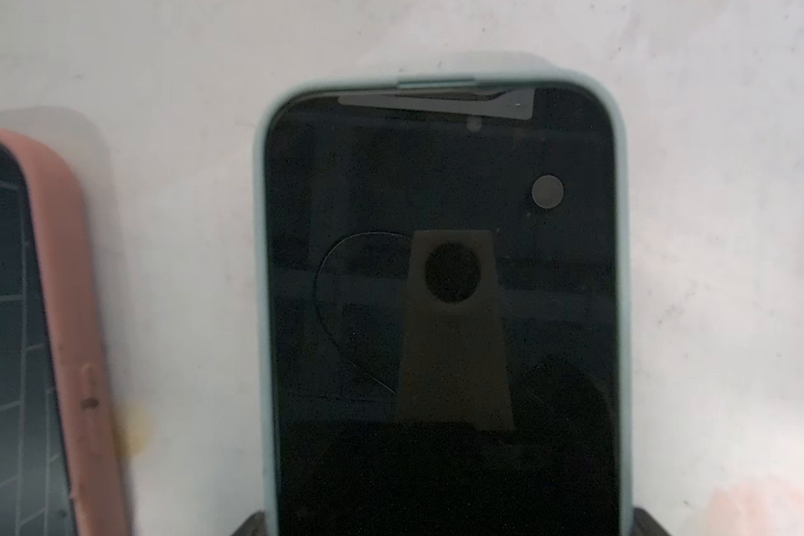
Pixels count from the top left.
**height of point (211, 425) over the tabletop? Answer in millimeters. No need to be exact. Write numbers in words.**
Zero millimetres

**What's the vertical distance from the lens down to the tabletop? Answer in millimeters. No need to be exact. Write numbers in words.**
Ninety-three millimetres

